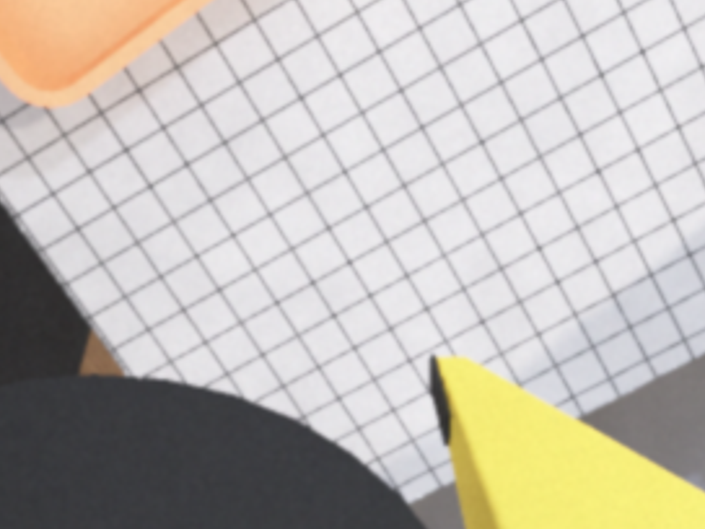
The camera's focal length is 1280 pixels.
The point at (34,29) sits 0.492 metres from the camera.
The z-distance from the camera to the point at (657,24) is 0.514 metres.
Measured from the camera, the point at (247,302) is 0.544 metres away.
